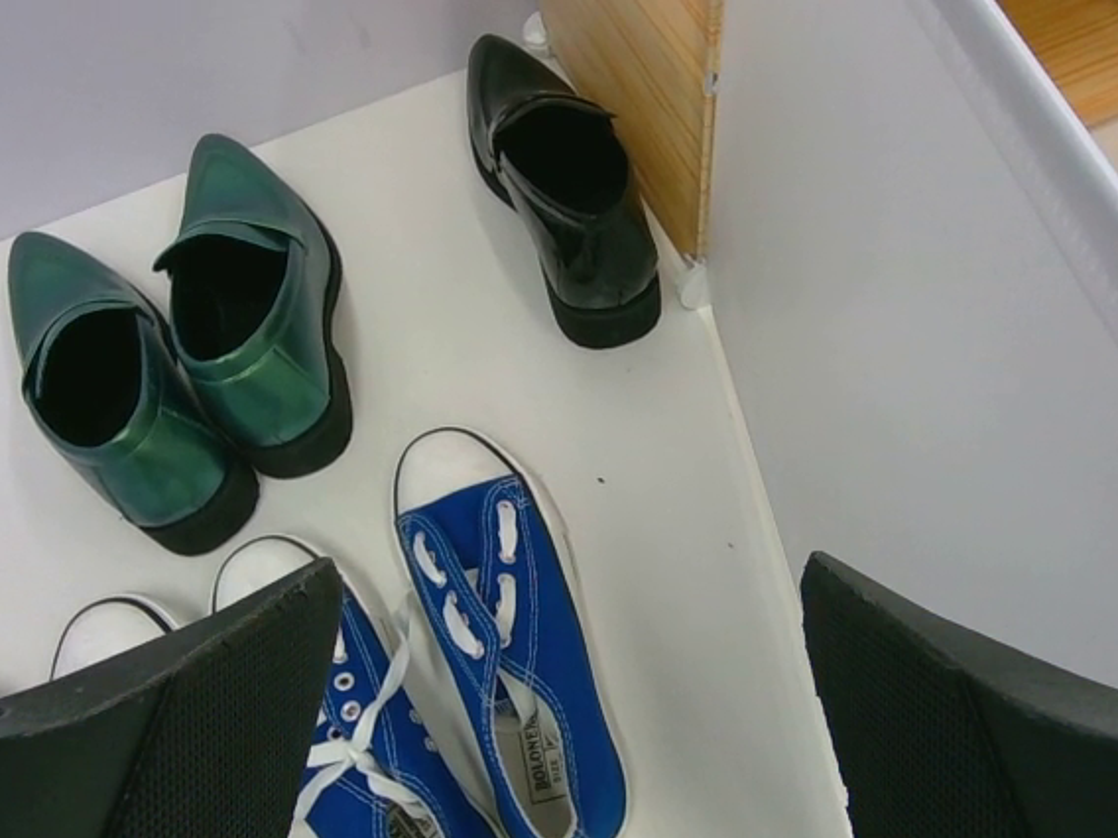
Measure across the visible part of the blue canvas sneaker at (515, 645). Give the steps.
Real span ≈ 7.3 cm
Edges: (450, 669), (582, 621)
Span in the image = √((582 - 450)² + (669 - 621)²) = 140 px
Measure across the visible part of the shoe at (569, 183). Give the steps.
Real span ≈ 7.9 cm
Edges: (511, 208), (627, 159)
Span in the image = √((627 - 511)² + (208 - 159)²) = 126 px
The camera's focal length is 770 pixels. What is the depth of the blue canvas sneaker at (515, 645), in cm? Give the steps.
Distance from the camera = focal length × real span / span in the image = 770 × 7.3 / 140 = 40.1 cm
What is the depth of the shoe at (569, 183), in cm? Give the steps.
Distance from the camera = focal length × real span / span in the image = 770 × 7.9 / 126 = 48.3 cm
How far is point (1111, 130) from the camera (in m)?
0.561
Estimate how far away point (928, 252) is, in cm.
21.1
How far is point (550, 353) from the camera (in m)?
0.525
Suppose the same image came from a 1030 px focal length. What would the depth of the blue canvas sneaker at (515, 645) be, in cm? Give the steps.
Distance from the camera = focal length × real span / span in the image = 1030 × 7.3 / 140 = 53.7 cm
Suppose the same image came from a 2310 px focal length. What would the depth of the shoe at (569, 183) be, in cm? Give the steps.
Distance from the camera = focal length × real span / span in the image = 2310 × 7.9 / 126 = 144.8 cm
